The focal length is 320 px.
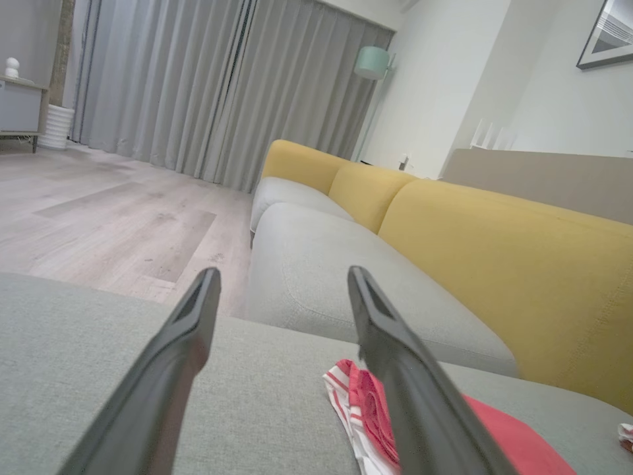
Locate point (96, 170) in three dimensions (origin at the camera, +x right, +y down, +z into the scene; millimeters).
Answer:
(-1694, -523, 2320)

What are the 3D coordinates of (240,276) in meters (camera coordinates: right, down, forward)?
(-0.341, 0.175, 1.409)

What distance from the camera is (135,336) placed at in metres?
0.30

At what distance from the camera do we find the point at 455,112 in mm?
1933

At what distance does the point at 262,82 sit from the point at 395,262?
117.26 inches

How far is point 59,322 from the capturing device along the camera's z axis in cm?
27.9

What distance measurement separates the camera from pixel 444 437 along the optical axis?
0.06 metres

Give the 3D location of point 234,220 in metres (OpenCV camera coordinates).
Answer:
(-0.590, -0.122, 2.272)

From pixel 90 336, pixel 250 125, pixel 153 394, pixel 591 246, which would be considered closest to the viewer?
pixel 153 394

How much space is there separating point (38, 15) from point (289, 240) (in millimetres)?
3023

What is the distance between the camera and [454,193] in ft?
4.19

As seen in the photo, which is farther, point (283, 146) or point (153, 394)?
point (283, 146)

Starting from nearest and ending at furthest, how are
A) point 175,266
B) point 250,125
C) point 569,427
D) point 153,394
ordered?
point 153,394 → point 569,427 → point 175,266 → point 250,125

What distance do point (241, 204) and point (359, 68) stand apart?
165.3cm

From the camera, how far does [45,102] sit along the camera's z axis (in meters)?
2.16

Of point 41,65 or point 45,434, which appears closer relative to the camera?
point 45,434

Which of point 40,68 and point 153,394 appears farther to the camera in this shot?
point 40,68

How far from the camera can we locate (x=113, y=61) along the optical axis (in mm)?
3019

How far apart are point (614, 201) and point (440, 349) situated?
2.620 feet

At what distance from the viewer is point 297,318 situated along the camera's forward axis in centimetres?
58.9

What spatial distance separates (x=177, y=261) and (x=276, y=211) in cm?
47.8

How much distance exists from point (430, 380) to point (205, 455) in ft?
0.67

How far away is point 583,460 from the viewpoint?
0.35 m
